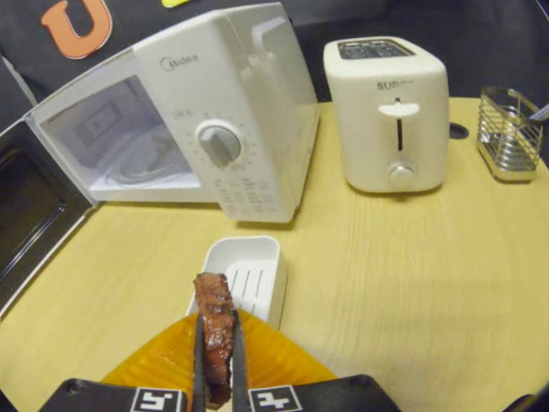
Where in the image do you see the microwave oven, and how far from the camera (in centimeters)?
(203, 121), 21.8 centimeters

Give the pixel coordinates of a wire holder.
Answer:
(507, 134)

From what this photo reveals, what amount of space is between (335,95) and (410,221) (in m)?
0.171

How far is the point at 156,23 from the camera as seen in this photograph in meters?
0.529

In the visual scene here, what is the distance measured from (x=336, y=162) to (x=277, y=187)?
0.535 ft

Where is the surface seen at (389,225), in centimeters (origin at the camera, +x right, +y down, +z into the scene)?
(13.0, 2.3, 28.4)

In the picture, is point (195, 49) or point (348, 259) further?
point (348, 259)

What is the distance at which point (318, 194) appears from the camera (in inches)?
13.76

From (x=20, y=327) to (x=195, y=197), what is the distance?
15.17 inches

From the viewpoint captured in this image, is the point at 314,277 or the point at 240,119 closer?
the point at 240,119

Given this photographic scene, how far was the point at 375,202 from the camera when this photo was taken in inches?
12.37

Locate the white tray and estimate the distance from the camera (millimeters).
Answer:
(251,277), 253 millimeters

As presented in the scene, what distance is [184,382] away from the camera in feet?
0.233

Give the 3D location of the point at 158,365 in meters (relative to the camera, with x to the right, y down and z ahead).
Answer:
(-0.039, 0.069, 0.080)

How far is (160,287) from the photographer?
283 mm

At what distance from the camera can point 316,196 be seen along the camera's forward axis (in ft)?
1.136

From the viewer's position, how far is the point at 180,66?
0.180 metres

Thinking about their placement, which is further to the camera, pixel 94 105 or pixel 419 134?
pixel 94 105

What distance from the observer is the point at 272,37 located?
0.247 metres

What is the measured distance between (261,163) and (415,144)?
16.5 cm

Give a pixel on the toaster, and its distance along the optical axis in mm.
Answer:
[393, 115], 231 mm
